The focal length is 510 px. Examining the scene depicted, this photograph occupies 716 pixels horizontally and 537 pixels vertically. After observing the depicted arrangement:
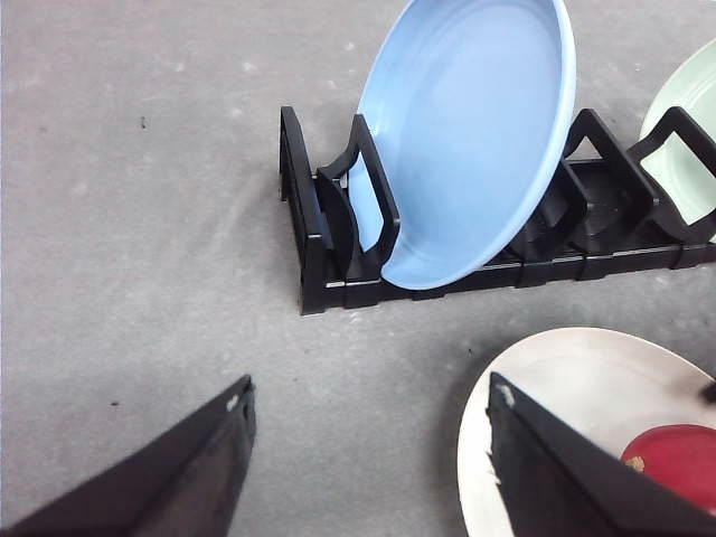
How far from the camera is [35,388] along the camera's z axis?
0.930ft

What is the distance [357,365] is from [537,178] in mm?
159

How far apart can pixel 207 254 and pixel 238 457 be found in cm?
26.8

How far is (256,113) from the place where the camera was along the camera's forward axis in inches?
18.06

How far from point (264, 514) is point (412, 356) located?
127 millimetres

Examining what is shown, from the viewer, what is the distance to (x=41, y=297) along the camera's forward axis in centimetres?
31.8

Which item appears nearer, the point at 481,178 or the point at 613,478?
the point at 613,478

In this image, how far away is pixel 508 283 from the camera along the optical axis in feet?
1.23

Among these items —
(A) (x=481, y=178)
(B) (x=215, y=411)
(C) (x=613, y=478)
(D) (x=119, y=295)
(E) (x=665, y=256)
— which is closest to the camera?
(C) (x=613, y=478)

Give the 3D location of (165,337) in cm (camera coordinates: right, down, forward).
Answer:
(-12.8, 4.3, 31.4)

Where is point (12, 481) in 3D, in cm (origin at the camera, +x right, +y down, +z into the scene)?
(-18.0, 10.7, 25.4)

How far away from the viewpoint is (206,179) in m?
0.40

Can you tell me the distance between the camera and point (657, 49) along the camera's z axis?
0.65 meters

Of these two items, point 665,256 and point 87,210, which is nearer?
point 87,210

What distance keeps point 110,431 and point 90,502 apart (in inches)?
9.20

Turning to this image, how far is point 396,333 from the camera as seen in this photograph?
0.34 meters

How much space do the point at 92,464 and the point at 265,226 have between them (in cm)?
18.8

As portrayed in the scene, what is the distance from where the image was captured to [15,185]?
1.210 feet

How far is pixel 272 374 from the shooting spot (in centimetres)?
31.0

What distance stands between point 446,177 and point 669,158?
0.24 m

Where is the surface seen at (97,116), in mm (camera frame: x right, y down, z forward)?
(-228, -125, 424)

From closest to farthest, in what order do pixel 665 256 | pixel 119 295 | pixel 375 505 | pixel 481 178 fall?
pixel 375 505 < pixel 481 178 < pixel 119 295 < pixel 665 256

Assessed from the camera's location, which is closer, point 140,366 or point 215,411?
point 215,411
